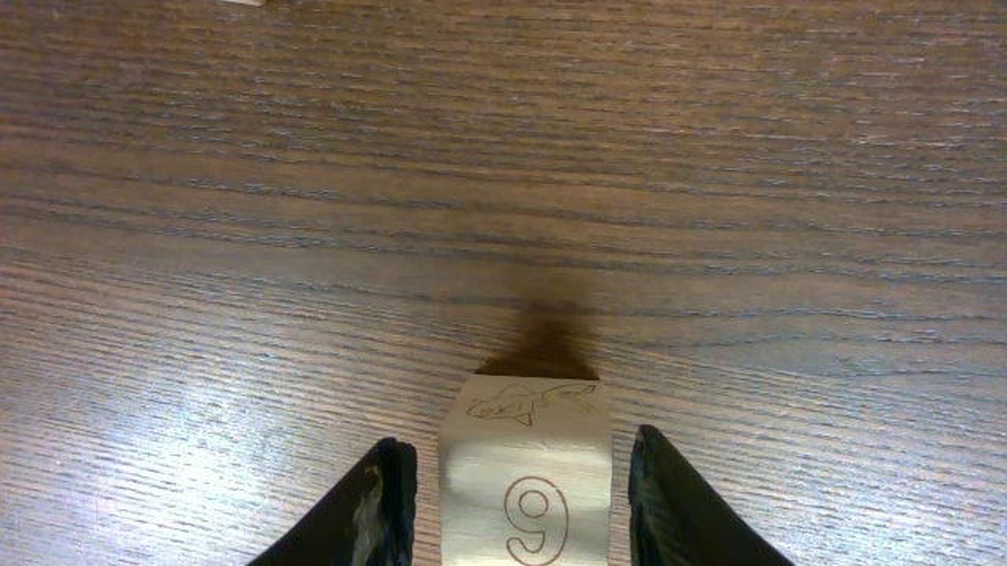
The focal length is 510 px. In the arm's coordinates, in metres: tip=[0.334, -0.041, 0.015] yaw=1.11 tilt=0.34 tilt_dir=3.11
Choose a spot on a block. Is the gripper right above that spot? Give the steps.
Block: at (526, 431)
Going straight down, the gripper lands at: (498, 464)
Offset right in the image ≈ 0.005 m
Offset up in the image ≈ 0.009 m
Image right, in the arm's axes = (cos(yaw), sin(yaw)) = (cos(1.11), sin(1.11)) = (0.445, 0.896)
Image up, in the arm's axes = (-sin(yaw), cos(yaw)) = (-0.896, 0.445)
Move = offset right * image right + offset up * image up = 0.005 * (0.445, 0.896) + 0.009 * (-0.896, 0.445) = (-0.006, 0.008) m
New position = tip + move = (0.334, -0.041) + (-0.006, 0.008) = (0.328, -0.033) m
Distance to move = sqrt((-0.006)^2 + 0.008^2) = 0.010 m
Lined up (within 0.02 m)? 0.010 < 0.02, so yes
